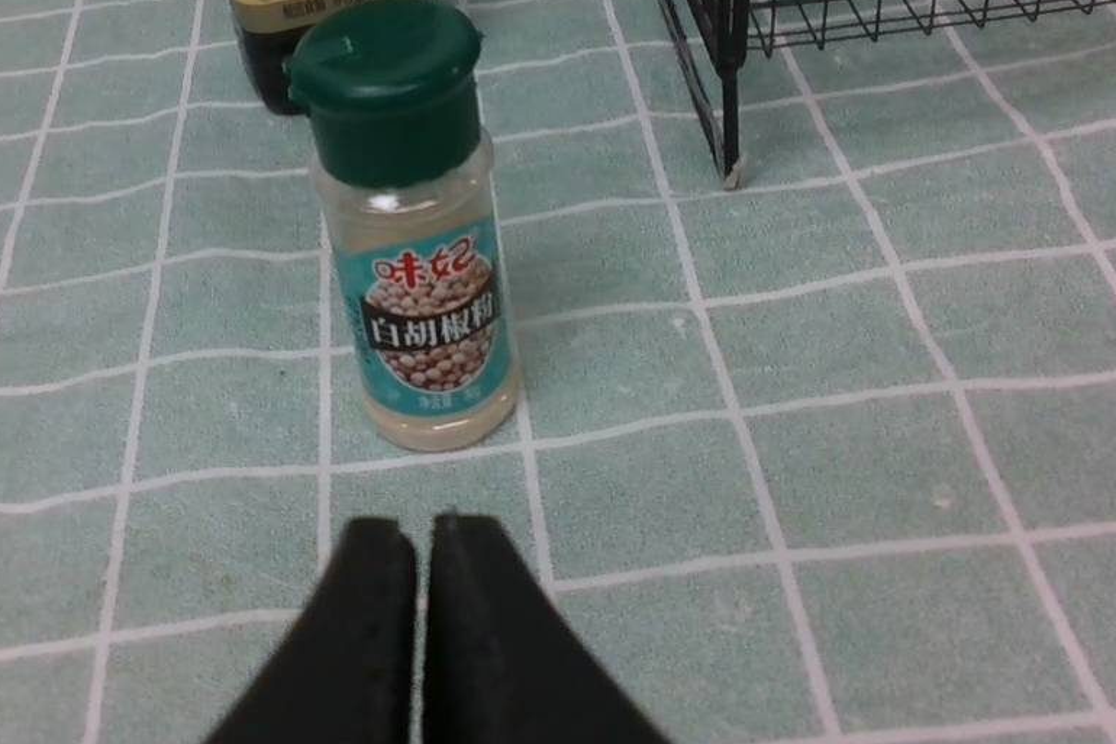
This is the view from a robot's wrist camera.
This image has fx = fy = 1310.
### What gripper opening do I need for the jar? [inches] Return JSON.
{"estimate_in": 1.4}

